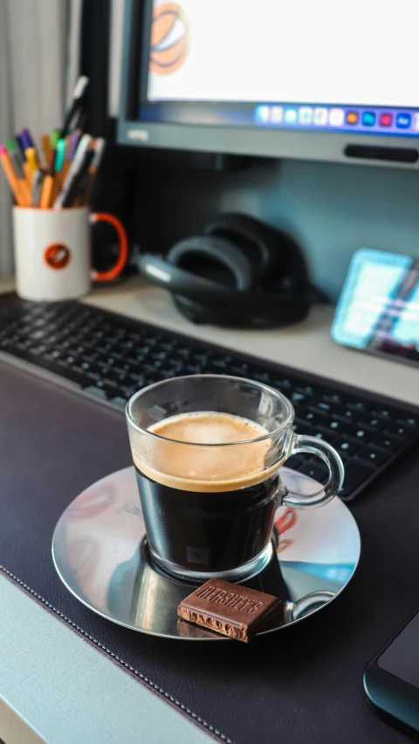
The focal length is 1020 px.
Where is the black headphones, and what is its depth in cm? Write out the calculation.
Location: (236, 275)
Opposite edges: (140, 264), (309, 283)
Apparent span = √((309 − 140)² + (283 − 264)²) = 170 px
Physical span ≈ 14.5 cm
Depth = focal length × physical span / apparent span = 1020 × 14.5 / 170 = 87.0 cm
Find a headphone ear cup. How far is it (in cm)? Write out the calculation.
Location: (213, 261)
Opposite edges: (173, 246), (253, 276)
Apparent span = √((253 − 173)² + (276 − 246)²) = 85 px
Physical span ≈ 7.4 cm
Depth = focal length × physical span / apparent span = 1020 × 7.4 / 85 = 88.8 cm
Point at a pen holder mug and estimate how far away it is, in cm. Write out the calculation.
Location: (59, 252)
Opposite edges: (15, 260), (127, 241)
Apparent span = √((127 − 15)² + (260 − 241)²) = 114 px
Physical span ≈ 10.1 cm
Depth = focal length × physical span / apparent span = 1020 × 10.1 / 114 = 90.4 cm
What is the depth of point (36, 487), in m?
0.60
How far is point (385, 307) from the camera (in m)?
0.80
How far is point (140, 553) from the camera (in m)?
0.55
